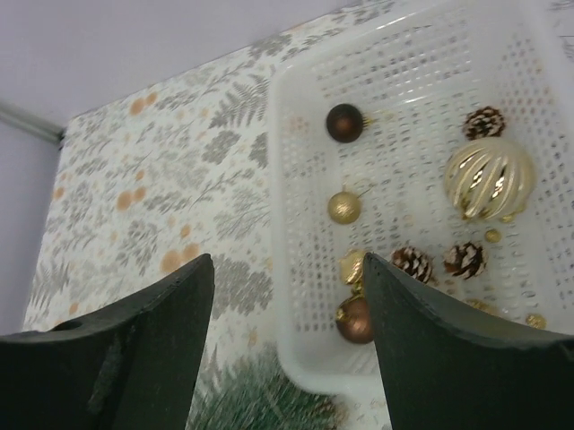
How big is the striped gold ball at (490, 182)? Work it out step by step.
Actual size ≈ 7.3 cm
Edges: (490, 137), (490, 219)
Apparent size = 219 − 137 = 82 px
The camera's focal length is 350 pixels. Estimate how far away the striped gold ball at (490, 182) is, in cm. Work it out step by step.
Distance from the camera = focal length × actual size ÷ apparent size = 350 × 7.3 ÷ 82 = 31.2 cm
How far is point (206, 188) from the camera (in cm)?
55.1
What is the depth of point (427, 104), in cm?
42.1
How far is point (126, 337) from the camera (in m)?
0.071
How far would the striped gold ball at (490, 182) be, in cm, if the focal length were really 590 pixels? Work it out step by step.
Distance from the camera = focal length × actual size ÷ apparent size = 590 × 7.3 ÷ 82 = 52.5 cm
